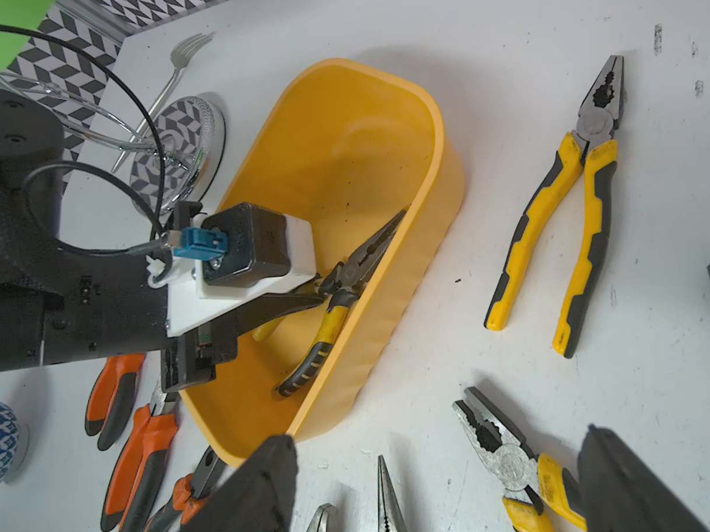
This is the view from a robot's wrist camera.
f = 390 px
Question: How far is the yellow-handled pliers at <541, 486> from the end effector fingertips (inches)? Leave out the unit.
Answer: 6

